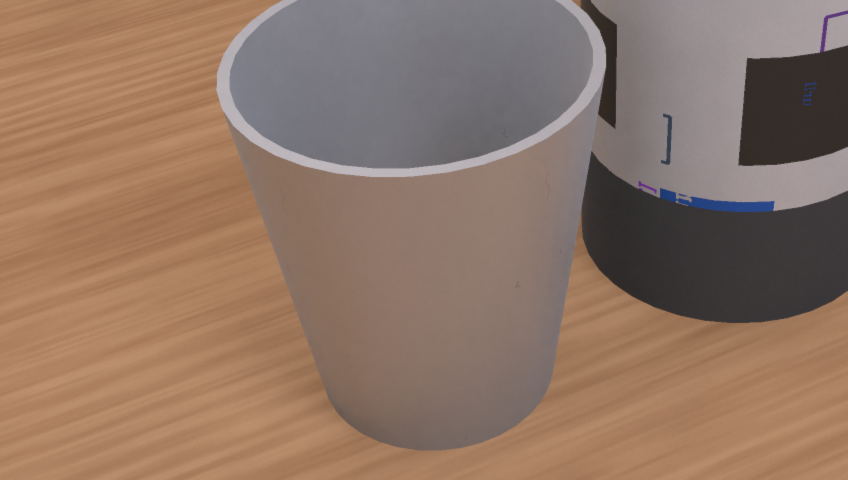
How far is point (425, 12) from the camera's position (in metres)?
0.38

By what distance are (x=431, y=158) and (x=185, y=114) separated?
140mm

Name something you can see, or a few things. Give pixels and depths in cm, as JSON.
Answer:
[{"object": "cup", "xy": [427, 248], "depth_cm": 32.2}]

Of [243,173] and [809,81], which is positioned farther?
[243,173]

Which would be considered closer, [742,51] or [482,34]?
[742,51]

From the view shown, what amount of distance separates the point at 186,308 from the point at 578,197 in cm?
14.0

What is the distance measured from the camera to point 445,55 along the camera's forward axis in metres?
0.39

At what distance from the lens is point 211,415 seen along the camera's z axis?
39.5 cm

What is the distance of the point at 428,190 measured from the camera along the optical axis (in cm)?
30.9

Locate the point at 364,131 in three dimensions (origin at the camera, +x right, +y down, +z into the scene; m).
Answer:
(-0.016, -0.030, 0.394)

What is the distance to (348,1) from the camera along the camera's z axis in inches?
14.75

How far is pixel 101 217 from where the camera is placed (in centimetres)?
46.8

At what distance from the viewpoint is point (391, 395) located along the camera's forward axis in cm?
36.4

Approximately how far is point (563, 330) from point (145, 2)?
0.25 metres

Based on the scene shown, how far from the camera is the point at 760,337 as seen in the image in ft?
1.32

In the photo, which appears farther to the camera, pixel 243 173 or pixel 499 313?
pixel 243 173

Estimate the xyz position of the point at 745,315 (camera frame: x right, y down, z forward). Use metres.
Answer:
(0.090, 0.021, 0.406)

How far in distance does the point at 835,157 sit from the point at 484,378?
10.9 centimetres
